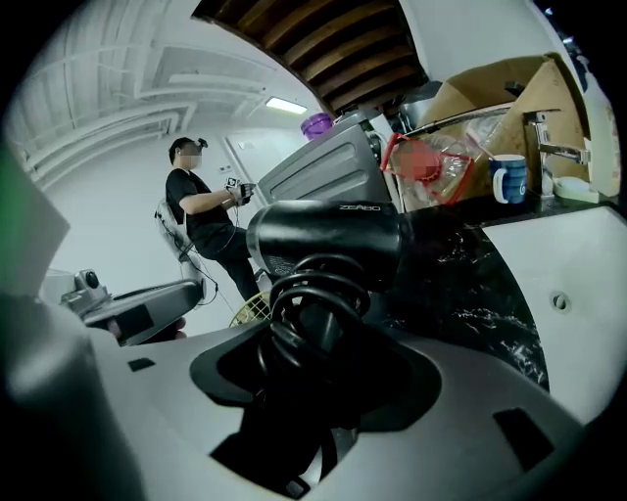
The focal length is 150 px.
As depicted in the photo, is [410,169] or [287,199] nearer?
[410,169]

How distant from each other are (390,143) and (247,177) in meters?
2.254

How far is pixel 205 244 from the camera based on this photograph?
0.827 meters

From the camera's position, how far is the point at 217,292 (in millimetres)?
1579

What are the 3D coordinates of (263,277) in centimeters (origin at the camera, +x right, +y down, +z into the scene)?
(-68.4, 38.2, 196.3)

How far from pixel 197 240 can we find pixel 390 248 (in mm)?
1075

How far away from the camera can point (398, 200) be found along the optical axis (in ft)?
1.417

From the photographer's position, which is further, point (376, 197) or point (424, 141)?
point (376, 197)

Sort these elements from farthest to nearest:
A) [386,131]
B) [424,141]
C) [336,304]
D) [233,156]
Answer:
[233,156] → [386,131] → [424,141] → [336,304]

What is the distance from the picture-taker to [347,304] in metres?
0.082

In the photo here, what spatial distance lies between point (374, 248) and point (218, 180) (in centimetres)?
223.0

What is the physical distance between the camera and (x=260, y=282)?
6.250 feet

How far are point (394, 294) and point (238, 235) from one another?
3.214 feet

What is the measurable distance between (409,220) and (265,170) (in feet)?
8.497

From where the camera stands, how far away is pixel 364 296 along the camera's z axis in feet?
0.311

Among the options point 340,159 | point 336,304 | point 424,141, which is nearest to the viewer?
point 336,304

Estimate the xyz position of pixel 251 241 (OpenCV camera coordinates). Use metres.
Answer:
(-0.053, -0.007, 0.121)

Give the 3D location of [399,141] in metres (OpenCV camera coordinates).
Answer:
(0.215, -0.270, 0.288)

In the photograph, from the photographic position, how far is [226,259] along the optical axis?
3.099 ft

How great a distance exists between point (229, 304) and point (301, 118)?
4.305 m

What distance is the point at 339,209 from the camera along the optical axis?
11.1cm

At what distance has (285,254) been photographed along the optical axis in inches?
4.51

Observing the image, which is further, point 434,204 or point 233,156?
point 233,156
